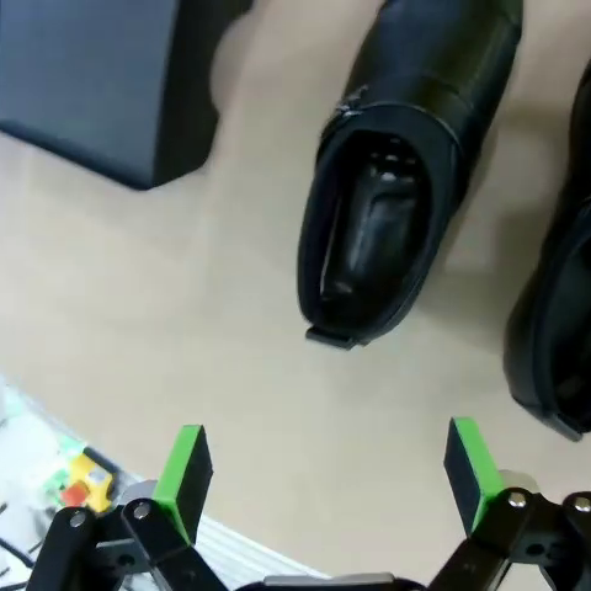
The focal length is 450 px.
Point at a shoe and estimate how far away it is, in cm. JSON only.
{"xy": [410, 49], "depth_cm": 19.1}
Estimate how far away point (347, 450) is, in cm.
35.1
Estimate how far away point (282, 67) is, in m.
0.279
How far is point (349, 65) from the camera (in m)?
0.266
